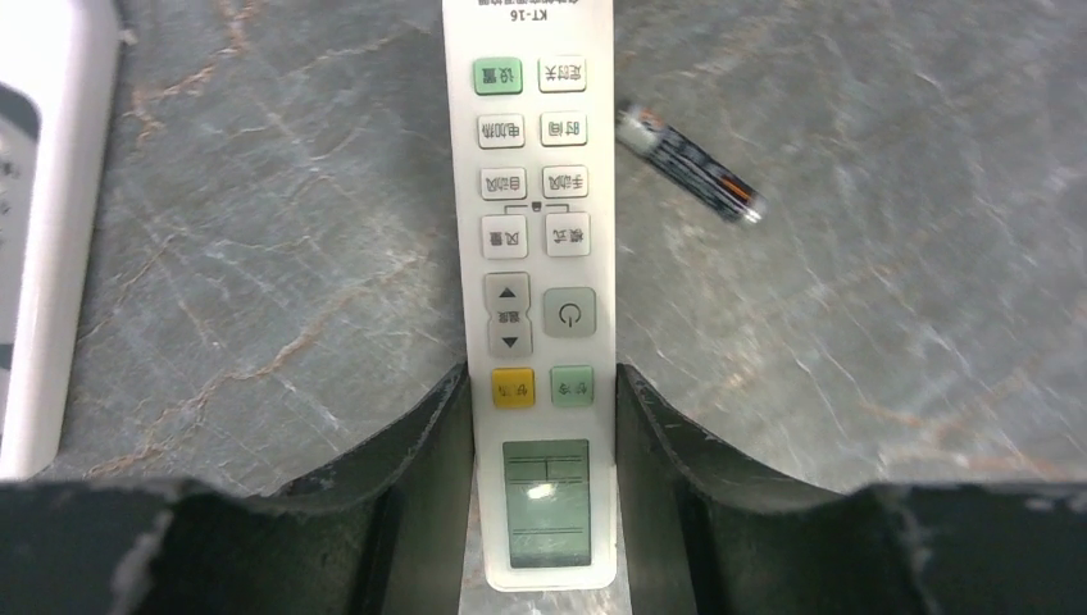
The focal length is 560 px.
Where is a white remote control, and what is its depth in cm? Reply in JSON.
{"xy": [530, 60], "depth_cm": 11.6}
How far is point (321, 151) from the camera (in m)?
0.139
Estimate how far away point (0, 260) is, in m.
0.127
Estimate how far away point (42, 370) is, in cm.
14.0
